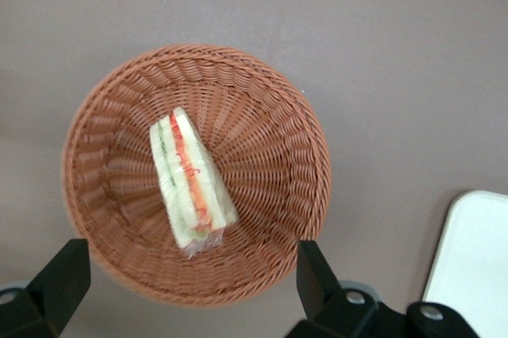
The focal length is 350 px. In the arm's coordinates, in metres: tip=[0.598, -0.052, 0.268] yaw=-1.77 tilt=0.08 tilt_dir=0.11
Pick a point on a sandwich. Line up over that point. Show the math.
Sandwich: at (191, 183)
Spot straight below the gripper: (214, 167)
Gap right in the picture ≈ -0.021 m
Gap up in the picture ≈ -0.011 m
Picture right, in the arm's axes = (cos(yaw), sin(yaw)) = (cos(-1.77), sin(-1.77)) = (-0.198, -0.980)
Picture up, in the arm's axes = (-sin(yaw), cos(yaw)) = (0.980, -0.198)
Move = gap right × picture right + gap up × picture up = -0.021 × (-0.198, -0.980) + (-0.011) × (0.980, -0.198) = (-0.007, 0.023) m
Target = tip + move = (0.598, -0.052) + (-0.007, 0.023) = (0.591, -0.029) m
Length of the move = √((-0.007)² + 0.023²) = 0.024 m
Lined up before the move (within 0.02 m)? 0.024 ≥ 0.02, so no
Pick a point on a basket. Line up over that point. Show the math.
Basket: at (284, 146)
Spot straight below the gripper: (214, 167)
Gap right in the picture ≈ 0.080 m
Gap up in the picture ≈ 0.013 m
Picture right, in the arm's axes = (cos(yaw), sin(yaw)) = (cos(-1.77), sin(-1.77)) = (-0.198, -0.980)
Picture up, in the arm's axes = (-sin(yaw), cos(yaw)) = (0.980, -0.198)
Move = gap right × picture right + gap up × picture up = 0.080 × (-0.198, -0.980) + 0.013 × (0.980, -0.198) = (-0.003, -0.081) m
Target = tip + move = (0.598, -0.052) + (-0.003, -0.081) = (0.595, -0.133) m
Length of the move = √((-0.003)² + (-0.081)²) = 0.081 m
Lined up before the move (within 0.02 m)? 0.081 ≥ 0.02, so no
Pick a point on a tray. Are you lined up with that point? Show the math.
Tray: at (475, 269)
Spot straight below the gripper: (214, 167)
Gap right in the picture ≈ 0.323 m
Gap up in the picture ≈ -0.146 m
Picture right, in the arm's axes = (cos(yaw), sin(yaw)) = (cos(-1.77), sin(-1.77)) = (-0.198, -0.980)
Picture up, in the arm's axes = (-sin(yaw), cos(yaw)) = (0.980, -0.198)
Move = gap right × picture right + gap up × picture up = 0.323 × (-0.198, -0.980) + (-0.146) × (0.980, -0.198) = (-0.207, -0.288) m
Target = tip + move = (0.598, -0.052) + (-0.207, -0.288) = (0.391, -0.340) m
Length of the move = √((-0.207)² + (-0.288)²) = 0.355 m
Lined up (within 0.02 m)? 0.355 ≥ 0.02, so no
